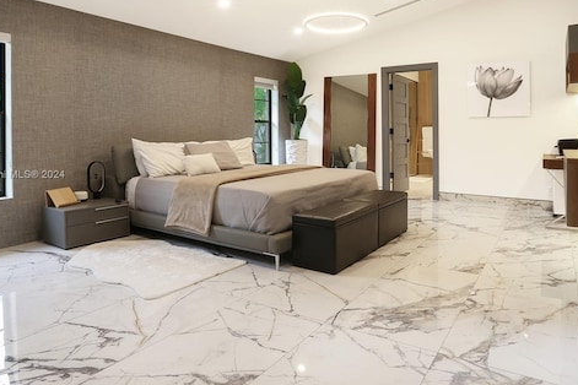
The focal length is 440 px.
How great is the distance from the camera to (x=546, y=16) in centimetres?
576

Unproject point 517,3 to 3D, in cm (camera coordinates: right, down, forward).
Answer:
(322, -267, 595)

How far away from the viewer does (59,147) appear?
4677 millimetres

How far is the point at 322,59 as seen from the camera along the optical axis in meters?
7.81

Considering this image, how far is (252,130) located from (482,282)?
4.90 m

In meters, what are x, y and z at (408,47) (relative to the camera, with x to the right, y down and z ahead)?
(1.93, -2.36, 6.92)

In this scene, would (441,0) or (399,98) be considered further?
(399,98)

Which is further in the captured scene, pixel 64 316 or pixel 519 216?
pixel 519 216

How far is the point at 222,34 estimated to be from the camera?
20.2 ft

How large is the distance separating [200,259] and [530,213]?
438 centimetres

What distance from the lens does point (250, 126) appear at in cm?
727

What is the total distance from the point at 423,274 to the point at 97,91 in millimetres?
4034

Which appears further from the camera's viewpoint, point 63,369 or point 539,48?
point 539,48

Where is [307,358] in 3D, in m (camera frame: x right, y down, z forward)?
(0.09, 0.81, 2.16)

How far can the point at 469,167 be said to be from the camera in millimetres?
6597

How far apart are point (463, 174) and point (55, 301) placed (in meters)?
5.71

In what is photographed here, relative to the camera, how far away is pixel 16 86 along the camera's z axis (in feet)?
14.0

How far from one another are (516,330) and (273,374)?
1384 mm

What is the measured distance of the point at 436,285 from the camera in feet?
10.3

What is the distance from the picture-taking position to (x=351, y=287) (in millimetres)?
3142

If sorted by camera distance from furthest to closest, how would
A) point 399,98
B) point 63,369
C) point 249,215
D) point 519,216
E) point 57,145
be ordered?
point 399,98 → point 519,216 → point 57,145 → point 249,215 → point 63,369

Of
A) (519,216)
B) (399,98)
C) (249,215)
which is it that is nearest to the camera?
(249,215)

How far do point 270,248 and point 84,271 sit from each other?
154cm
